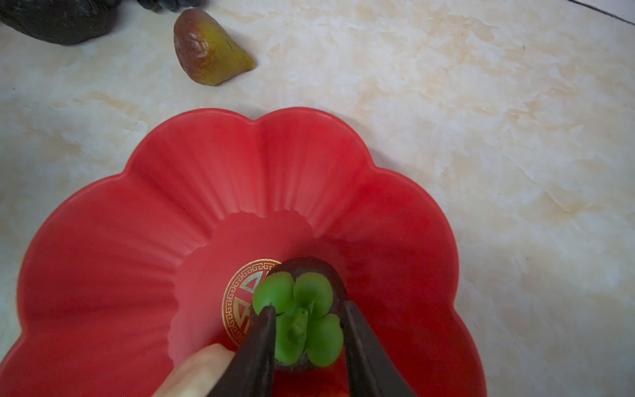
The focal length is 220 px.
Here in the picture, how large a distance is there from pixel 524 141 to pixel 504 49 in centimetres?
10.8

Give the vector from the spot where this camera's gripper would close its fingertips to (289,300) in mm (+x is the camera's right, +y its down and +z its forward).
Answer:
(-11, 2, 20)

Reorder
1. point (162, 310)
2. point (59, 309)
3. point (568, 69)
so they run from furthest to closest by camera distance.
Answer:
point (568, 69) > point (162, 310) > point (59, 309)

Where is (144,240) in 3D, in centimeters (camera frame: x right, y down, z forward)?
(-11.5, 3.2, 15.5)

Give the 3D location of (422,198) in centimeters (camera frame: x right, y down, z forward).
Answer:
(7.2, 0.4, 14.2)

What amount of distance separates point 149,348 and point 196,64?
0.20 meters

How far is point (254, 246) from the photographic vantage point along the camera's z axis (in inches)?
6.96

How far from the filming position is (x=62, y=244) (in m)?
0.13

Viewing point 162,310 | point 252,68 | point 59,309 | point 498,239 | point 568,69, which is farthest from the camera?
point 568,69

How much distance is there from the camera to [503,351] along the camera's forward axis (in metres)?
0.17

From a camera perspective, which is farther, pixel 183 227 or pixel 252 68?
pixel 252 68

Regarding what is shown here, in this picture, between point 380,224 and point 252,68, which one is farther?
point 252,68

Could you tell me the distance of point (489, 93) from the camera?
232 mm

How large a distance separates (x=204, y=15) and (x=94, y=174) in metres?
0.15

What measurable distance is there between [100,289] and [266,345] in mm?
132

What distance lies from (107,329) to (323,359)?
134 mm

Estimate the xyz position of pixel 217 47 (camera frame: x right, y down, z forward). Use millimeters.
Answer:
(-76, -111, 184)

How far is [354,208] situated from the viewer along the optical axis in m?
0.17

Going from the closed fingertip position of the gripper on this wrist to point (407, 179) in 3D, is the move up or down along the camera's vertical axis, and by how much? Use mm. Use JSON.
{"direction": "up", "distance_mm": 58}

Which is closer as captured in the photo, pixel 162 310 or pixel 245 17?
pixel 162 310

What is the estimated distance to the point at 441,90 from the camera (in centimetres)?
23.0

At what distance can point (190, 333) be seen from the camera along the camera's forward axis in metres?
0.16

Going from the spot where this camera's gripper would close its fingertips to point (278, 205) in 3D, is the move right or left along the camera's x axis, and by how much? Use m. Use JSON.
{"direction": "left", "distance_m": 0.026}

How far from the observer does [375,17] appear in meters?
0.25

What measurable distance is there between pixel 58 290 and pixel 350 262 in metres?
0.18

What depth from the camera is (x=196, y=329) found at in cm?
15.9

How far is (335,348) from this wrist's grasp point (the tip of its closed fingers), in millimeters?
31
